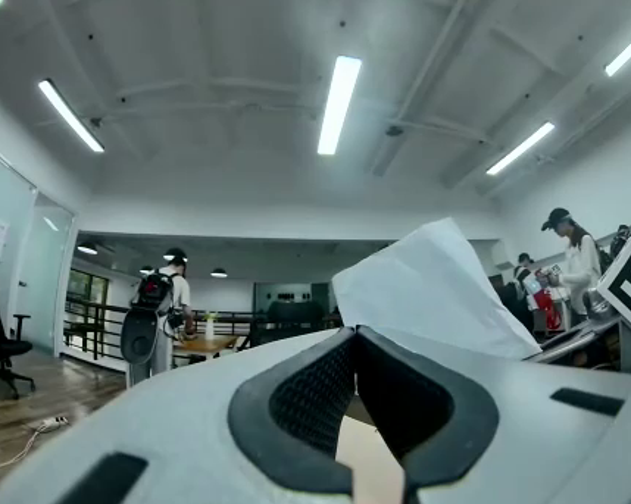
distance from point x=321, y=274 to the envelope at x=430, y=291?
Answer: 5.60 m.
is the camera less than 0.6 m away from the envelope at x=430, y=291
Answer: Yes.
Between point x=159, y=259 and point x=496, y=243, which is at greater depth?
Answer: Point x=159, y=259.
ok so point x=293, y=50 and point x=150, y=171, which one is further away from the camera in this shot
Answer: Point x=150, y=171.
Quick check: how far is point x=197, y=88 from point x=293, y=50?
Answer: 1.39 m.
